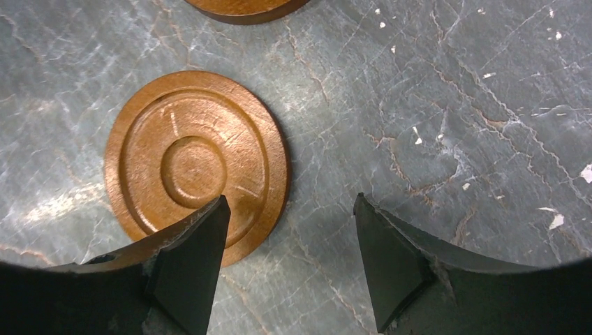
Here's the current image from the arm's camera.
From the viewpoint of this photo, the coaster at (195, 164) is 17.0 centimeters away.
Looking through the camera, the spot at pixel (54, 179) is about 19.6 centimeters away.
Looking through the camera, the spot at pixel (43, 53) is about 19.2 centimeters away.
